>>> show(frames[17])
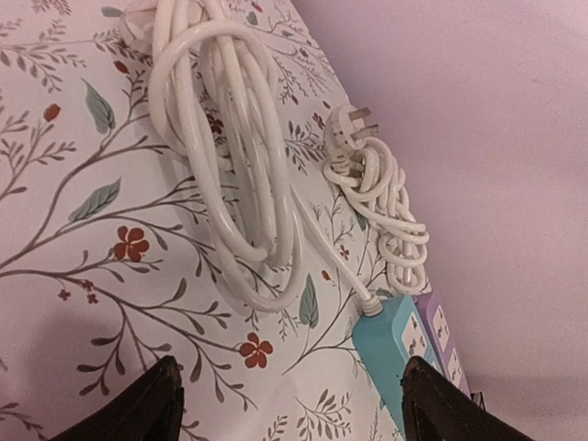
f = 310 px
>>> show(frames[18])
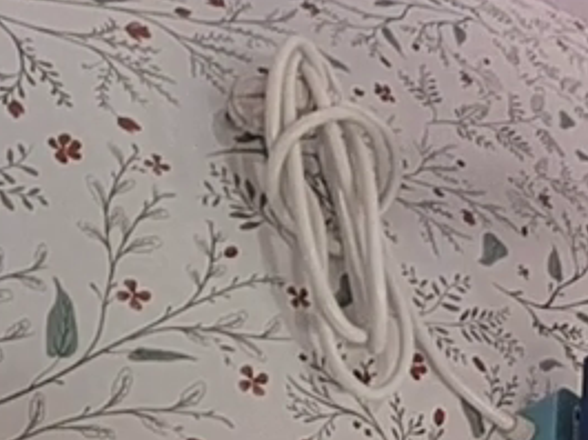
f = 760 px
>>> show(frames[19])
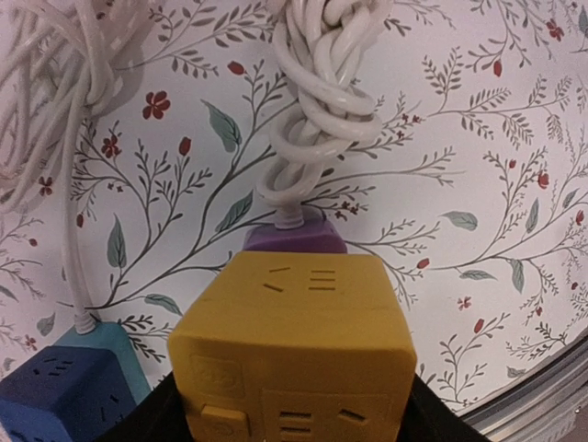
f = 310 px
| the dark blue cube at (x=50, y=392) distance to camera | 9.8 cm |
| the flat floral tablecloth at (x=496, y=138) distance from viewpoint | 15.9 cm |
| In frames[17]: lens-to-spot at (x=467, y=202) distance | 36.2 cm |
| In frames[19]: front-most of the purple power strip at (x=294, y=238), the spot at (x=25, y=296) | the purple power strip at (x=294, y=238) |
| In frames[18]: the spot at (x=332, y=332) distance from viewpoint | 34.7 cm |
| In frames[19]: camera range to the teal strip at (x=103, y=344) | 15.0 cm |
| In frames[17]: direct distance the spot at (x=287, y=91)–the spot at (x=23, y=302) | 24.2 cm |
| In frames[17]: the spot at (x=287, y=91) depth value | 25.6 cm |
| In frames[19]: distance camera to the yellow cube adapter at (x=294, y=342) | 6.4 cm |
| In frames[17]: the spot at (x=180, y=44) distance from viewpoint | 10.6 cm |
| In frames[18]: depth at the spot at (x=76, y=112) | 35.2 cm |
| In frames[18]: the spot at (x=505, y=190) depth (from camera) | 50.7 cm |
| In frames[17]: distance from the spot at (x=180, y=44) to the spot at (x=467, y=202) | 37.7 cm |
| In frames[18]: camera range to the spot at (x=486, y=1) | 69.3 cm |
